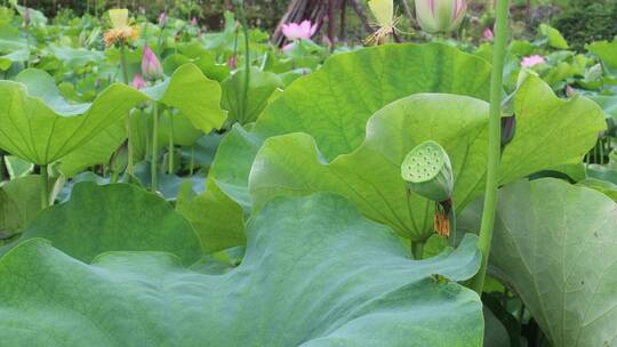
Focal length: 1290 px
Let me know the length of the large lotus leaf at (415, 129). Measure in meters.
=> 0.58 metres
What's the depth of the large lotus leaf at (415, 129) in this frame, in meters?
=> 2.02 metres
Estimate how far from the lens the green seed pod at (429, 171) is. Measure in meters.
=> 1.84 metres
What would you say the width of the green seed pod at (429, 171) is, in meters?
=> 0.07 metres
